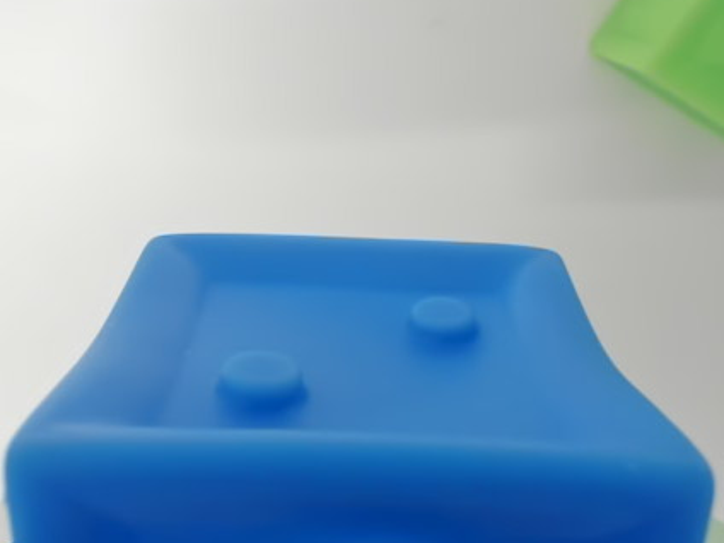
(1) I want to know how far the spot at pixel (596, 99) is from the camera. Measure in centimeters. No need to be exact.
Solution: 24 centimeters
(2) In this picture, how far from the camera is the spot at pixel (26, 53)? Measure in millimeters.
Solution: 238 millimeters
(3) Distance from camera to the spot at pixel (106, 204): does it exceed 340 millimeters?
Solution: no
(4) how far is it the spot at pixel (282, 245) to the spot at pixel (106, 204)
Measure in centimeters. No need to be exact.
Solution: 16 centimeters
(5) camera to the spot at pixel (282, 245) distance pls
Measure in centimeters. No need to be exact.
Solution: 10 centimeters
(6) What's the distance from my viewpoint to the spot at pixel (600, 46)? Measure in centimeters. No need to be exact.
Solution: 23 centimeters
